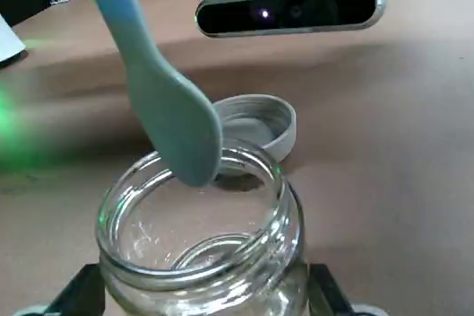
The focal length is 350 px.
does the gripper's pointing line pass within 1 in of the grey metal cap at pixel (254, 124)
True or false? False
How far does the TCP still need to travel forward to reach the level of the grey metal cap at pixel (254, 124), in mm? 134
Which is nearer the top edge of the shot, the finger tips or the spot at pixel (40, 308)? The finger tips
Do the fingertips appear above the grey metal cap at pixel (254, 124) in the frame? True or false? False
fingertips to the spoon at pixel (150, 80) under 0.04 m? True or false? False
